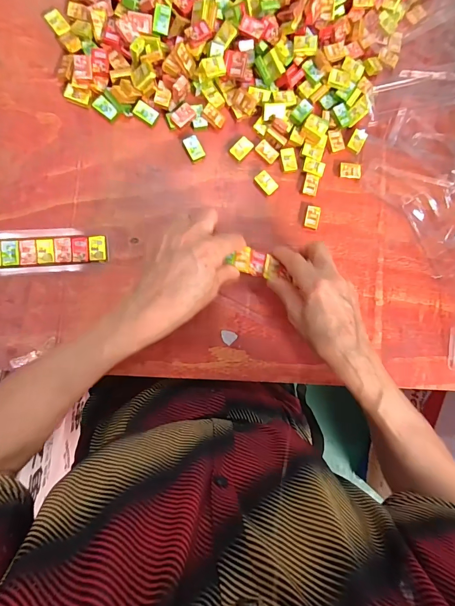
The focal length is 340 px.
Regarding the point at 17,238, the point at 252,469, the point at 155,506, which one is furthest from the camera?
the point at 17,238

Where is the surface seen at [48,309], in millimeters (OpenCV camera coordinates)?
(-189, 6, 358)

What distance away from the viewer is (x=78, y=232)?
1.183 ft

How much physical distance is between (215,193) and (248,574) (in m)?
0.34

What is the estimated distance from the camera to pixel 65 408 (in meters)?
0.28

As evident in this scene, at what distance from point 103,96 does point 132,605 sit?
1.426ft

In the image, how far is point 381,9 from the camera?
407 millimetres

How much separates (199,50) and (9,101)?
0.684 feet

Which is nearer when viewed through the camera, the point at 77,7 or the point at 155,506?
the point at 155,506

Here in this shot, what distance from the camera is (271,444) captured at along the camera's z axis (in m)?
0.33

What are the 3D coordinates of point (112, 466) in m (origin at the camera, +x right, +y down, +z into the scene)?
(-0.095, 0.135, 0.280)

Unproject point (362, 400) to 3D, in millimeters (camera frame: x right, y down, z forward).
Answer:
(126, 91, 315)

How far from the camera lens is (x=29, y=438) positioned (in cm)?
27.1

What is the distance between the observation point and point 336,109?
395 millimetres

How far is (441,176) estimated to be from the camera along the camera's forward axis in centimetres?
42.0

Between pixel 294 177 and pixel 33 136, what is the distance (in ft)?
0.96

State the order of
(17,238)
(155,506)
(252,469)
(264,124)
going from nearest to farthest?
(155,506), (252,469), (17,238), (264,124)

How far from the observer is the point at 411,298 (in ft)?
1.38

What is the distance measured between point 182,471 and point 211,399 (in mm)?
128

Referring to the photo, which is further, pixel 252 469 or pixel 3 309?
pixel 3 309

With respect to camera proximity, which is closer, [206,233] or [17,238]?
[206,233]

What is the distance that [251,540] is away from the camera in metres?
0.23

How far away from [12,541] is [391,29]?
24.59 inches
